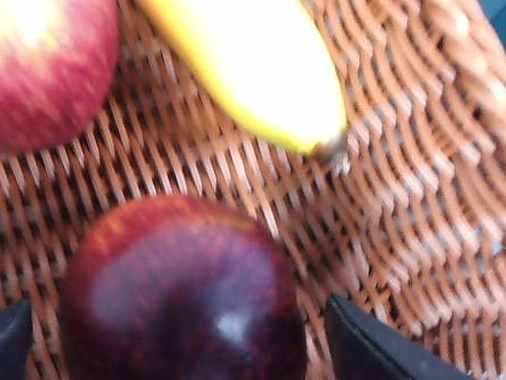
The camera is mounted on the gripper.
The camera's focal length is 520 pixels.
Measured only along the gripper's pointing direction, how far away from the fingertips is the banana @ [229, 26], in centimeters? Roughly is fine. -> 4cm
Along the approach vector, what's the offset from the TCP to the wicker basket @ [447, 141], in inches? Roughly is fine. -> 1in
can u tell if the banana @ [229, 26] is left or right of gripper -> Right
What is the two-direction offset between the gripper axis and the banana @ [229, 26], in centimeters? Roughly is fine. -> 1cm right; 6cm up
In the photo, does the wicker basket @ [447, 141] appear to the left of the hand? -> No
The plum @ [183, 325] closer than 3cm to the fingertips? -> Yes
